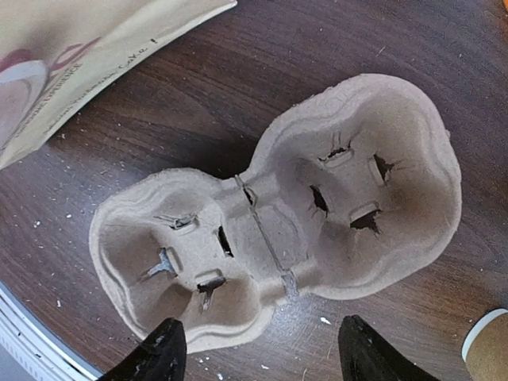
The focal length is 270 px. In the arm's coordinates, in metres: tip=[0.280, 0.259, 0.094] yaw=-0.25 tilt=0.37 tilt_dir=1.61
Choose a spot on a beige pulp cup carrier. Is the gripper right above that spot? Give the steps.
Beige pulp cup carrier: pixel (344, 202)
Going straight down, the gripper lands at: (270, 290)
Gap right in the image: about 0.045 m
Gap up in the image: about 0.041 m
Image right, in the arm's axes = (cos(yaw), sin(yaw)) = (cos(-0.25), sin(-0.25)) = (0.969, -0.247)
Image up, in the arm's axes = (-sin(yaw), cos(yaw)) = (0.247, 0.969)
Move = gap right * image right + gap up * image up = 0.045 * (0.969, -0.247) + 0.041 * (0.247, 0.969) = (0.054, 0.029) m
New position = tip + move = (0.280, 0.259) + (0.054, 0.029) = (0.334, 0.288) m
Distance to move = sqrt(0.054^2 + 0.029^2) = 0.061 m
Lined up (within 0.02 m)? 0.061 >= 0.02, so no
